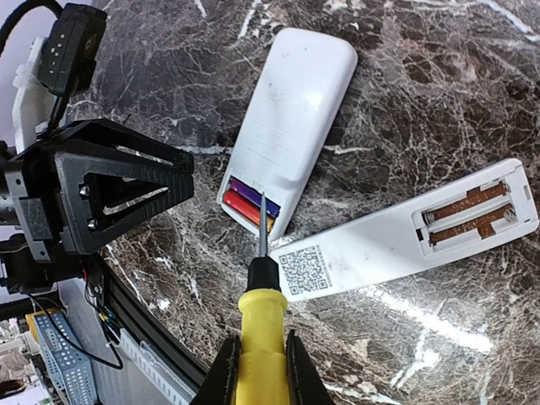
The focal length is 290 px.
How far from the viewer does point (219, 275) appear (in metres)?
0.23

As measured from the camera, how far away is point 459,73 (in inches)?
4.64

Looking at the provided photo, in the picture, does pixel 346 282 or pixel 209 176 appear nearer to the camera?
pixel 346 282

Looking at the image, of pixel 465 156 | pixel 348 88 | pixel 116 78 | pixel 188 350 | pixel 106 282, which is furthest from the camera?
pixel 106 282

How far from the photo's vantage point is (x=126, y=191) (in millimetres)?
179

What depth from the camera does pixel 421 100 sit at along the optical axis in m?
0.13

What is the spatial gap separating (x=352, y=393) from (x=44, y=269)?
431 millimetres

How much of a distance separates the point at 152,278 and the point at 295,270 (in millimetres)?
195

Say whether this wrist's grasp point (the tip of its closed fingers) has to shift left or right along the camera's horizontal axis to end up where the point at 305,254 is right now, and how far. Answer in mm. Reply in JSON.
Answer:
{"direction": "right", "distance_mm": 24}

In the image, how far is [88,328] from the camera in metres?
0.47

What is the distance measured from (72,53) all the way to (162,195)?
0.320 feet

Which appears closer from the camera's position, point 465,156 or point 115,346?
point 465,156

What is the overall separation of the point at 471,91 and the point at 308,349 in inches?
7.65

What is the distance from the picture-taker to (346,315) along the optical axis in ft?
0.56

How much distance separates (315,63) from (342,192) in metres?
0.08

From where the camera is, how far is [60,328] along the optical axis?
0.54 m

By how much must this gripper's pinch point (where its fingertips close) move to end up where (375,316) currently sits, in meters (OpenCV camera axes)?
(0.069, 0.018, 0.065)

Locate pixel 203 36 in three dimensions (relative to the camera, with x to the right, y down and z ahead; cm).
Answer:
(-5.1, -14.5, 22.0)

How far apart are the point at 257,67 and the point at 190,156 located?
0.261ft

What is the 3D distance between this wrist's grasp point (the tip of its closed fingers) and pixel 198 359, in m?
0.21

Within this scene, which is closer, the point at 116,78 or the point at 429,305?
the point at 429,305

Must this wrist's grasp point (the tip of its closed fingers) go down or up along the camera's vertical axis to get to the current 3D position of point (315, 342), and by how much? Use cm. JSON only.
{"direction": "down", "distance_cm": 4.6}

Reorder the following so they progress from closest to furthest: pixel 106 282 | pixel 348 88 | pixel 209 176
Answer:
pixel 348 88 → pixel 209 176 → pixel 106 282

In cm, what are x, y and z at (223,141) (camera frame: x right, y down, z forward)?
(-3.0, -4.7, 21.6)

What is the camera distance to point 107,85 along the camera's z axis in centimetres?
33.1

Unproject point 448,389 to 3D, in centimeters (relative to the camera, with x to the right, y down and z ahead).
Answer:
(11.8, 11.8, 13.0)

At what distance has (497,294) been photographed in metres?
0.12
